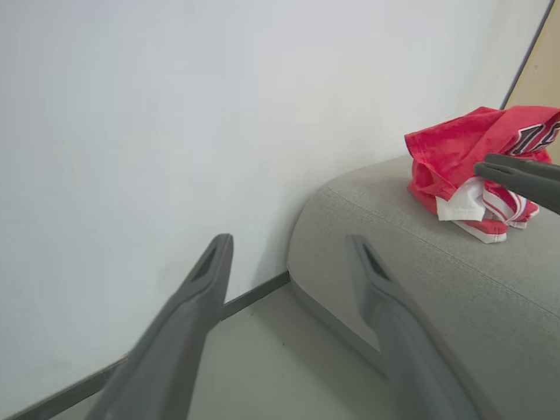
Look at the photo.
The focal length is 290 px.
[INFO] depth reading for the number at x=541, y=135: 34.7 cm.
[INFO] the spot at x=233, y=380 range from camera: 52.1 cm.
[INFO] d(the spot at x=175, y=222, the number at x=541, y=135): 52.8 cm.
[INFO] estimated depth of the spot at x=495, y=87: 120.2 cm.
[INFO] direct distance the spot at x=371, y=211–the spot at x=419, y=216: 7.4 cm.
